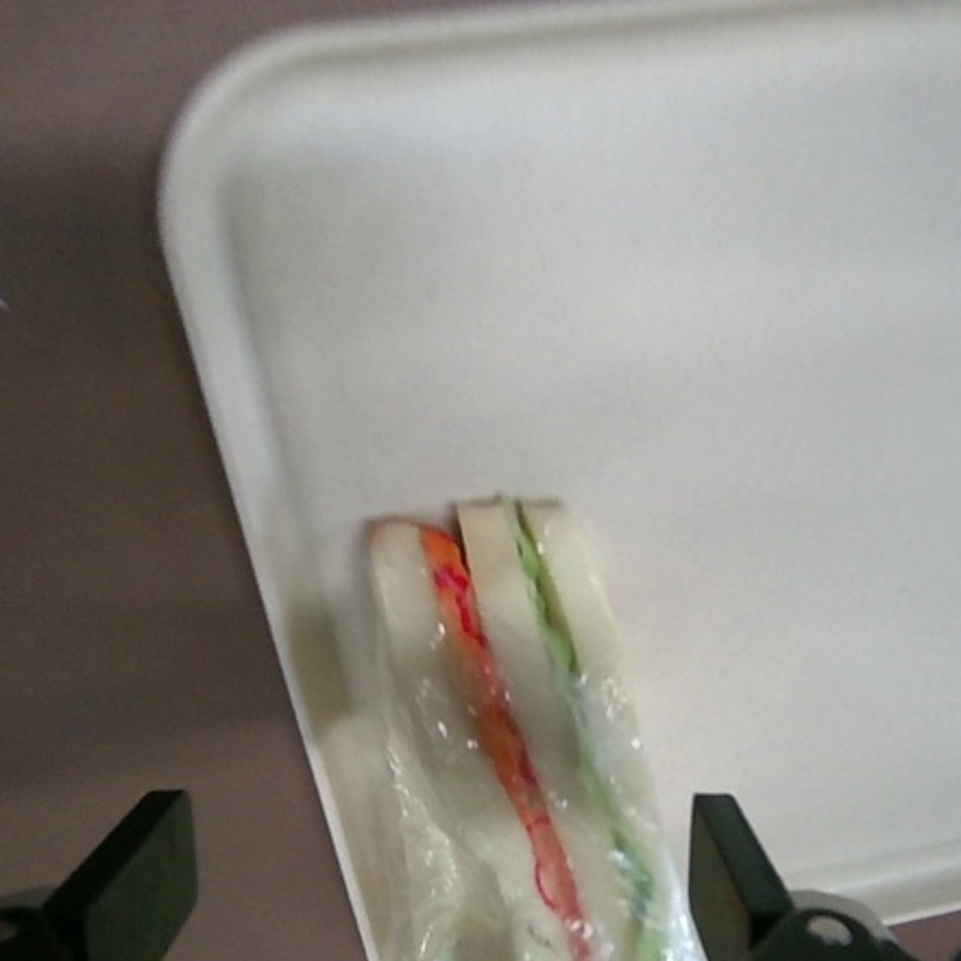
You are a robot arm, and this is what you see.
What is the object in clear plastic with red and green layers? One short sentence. It is a wrapped sandwich.
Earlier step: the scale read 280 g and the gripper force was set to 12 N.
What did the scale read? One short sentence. The scale read 280 g.
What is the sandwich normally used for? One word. Eating
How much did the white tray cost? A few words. Can't tell from the photo.
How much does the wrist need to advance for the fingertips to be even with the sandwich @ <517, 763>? 0.011 m
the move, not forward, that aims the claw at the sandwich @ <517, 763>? 0.013 m to the right; 0.004 m up
